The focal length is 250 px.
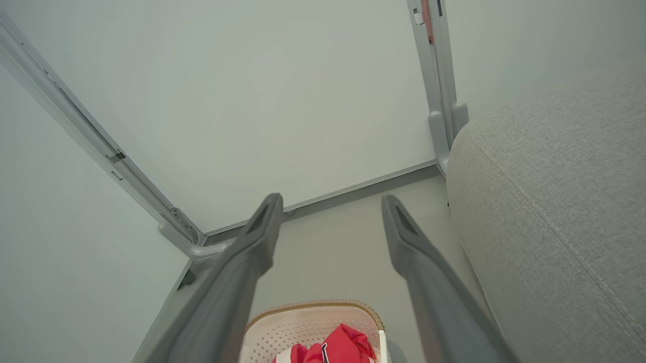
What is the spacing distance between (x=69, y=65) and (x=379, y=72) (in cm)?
87.5

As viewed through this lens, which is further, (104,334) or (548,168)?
(104,334)

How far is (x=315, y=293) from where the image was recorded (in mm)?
672

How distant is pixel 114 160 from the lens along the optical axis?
31.07 inches

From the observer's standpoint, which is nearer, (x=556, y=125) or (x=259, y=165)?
(x=556, y=125)

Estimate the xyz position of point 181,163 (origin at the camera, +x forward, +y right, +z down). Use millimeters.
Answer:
(834, -479, -60)

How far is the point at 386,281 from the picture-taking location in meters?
0.613

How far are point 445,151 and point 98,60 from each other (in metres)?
1.038

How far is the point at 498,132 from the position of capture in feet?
1.154

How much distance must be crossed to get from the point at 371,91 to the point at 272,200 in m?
0.656

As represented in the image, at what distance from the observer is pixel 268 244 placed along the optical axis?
88mm

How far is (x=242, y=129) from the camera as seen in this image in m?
0.761

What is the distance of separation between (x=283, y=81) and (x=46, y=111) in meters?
0.625

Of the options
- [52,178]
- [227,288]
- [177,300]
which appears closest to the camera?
[227,288]

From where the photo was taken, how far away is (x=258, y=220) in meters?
0.094

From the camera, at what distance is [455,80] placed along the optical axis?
0.660 meters

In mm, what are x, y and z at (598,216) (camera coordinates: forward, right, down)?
(203, 240, 30)
